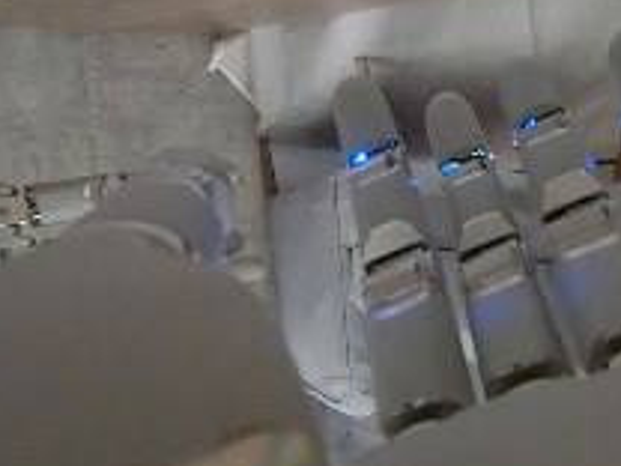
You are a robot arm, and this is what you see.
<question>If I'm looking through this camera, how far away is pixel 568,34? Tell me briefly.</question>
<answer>In camera coordinates, pixel 568,34 has a depth of 60.5cm.</answer>
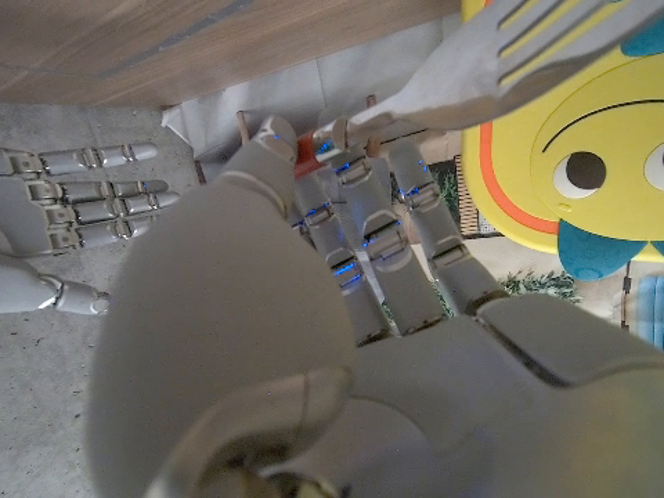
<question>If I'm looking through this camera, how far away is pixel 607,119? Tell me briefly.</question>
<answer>In camera coordinates, pixel 607,119 has a depth of 27.9cm.</answer>
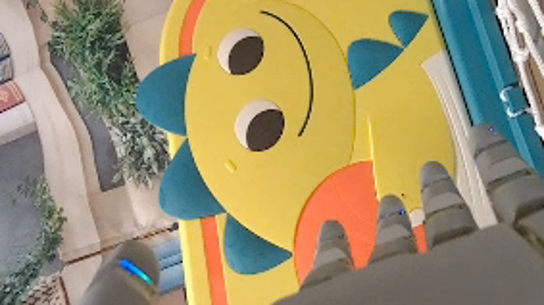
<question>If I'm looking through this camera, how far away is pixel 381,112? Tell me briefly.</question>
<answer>In camera coordinates, pixel 381,112 has a depth of 32.9cm.</answer>
